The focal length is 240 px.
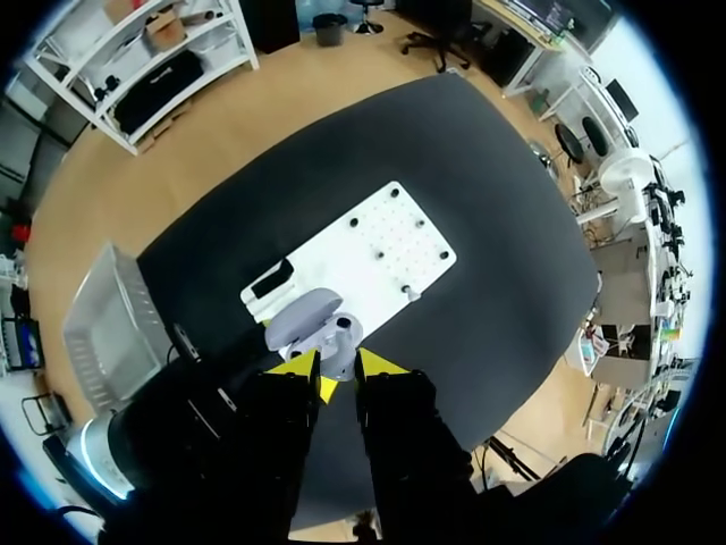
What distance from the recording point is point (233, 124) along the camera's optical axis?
1197 millimetres

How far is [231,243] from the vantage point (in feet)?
1.136

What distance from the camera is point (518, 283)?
35.1cm

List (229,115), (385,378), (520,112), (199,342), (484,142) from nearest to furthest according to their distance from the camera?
1. (385,378)
2. (199,342)
3. (484,142)
4. (229,115)
5. (520,112)

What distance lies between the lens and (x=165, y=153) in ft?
3.815

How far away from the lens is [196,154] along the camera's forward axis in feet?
3.823

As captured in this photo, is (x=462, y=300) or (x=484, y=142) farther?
(x=484, y=142)

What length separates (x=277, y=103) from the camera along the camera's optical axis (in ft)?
4.006

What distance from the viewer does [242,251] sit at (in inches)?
13.58

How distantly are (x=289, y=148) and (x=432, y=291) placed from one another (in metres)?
0.331

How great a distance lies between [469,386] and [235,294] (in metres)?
0.405

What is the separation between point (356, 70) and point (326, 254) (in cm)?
164.2

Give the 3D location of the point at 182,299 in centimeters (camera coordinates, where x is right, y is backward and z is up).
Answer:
(-27.7, -33.1, -5.7)

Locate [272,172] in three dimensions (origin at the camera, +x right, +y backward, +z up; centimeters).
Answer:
(-12.3, -36.3, 15.4)

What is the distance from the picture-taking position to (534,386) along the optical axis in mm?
328

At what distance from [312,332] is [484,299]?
32.7 centimetres

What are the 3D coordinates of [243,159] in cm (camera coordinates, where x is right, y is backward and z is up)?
(-58.3, -116.5, 59.2)

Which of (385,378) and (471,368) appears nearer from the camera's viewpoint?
(385,378)

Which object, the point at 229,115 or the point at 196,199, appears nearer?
the point at 196,199

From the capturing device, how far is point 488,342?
1.107 feet

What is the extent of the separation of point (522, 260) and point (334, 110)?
4.318ft

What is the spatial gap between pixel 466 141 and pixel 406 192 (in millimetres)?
193

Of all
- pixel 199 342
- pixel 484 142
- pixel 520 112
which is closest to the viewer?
pixel 199 342
